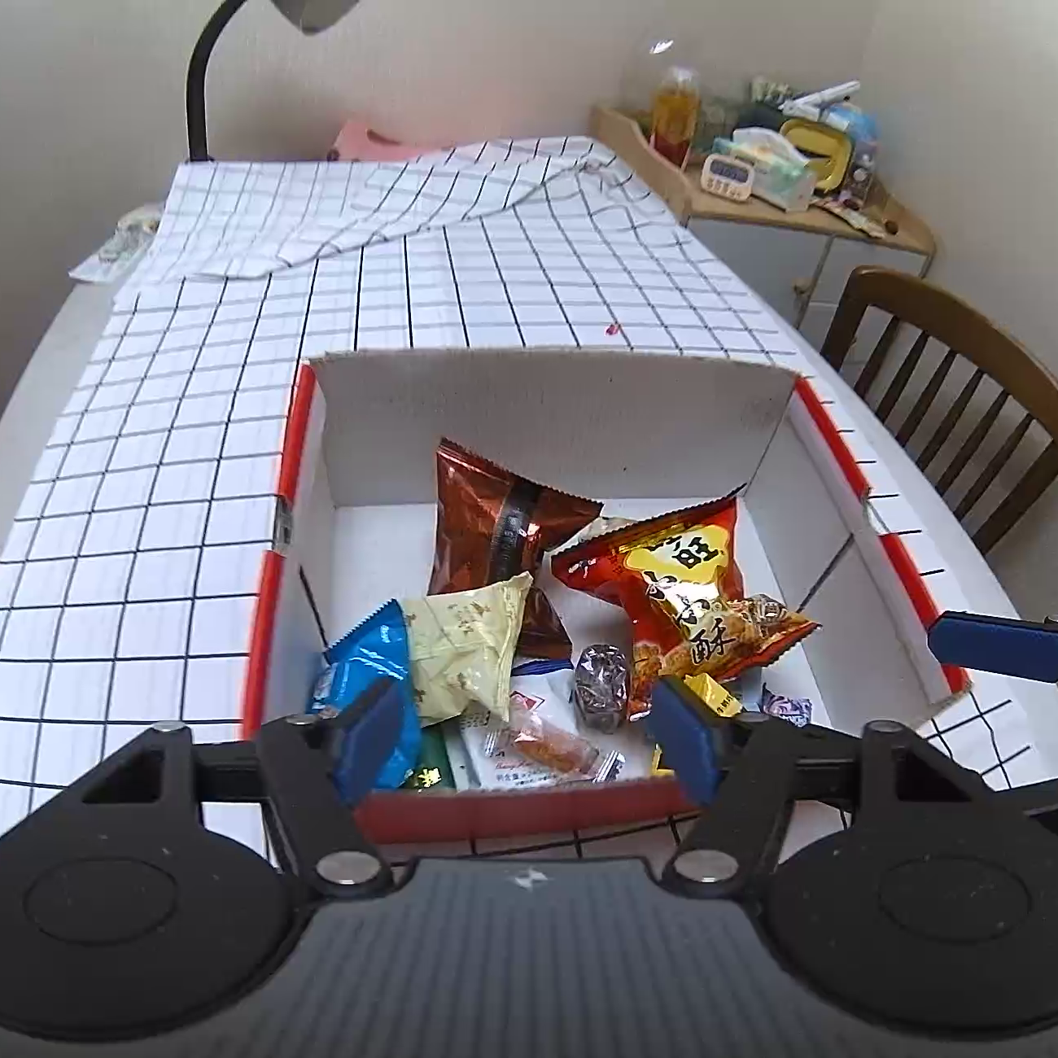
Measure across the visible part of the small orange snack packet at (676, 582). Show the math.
Actual size: about 8.5 cm
Edges: (644, 521), (726, 678)
Size in the image = sqrt((726 - 644)^2 + (678 - 521)^2) = 177 px
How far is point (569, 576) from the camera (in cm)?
29.5
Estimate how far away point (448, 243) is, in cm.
62.2
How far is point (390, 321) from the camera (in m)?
0.51
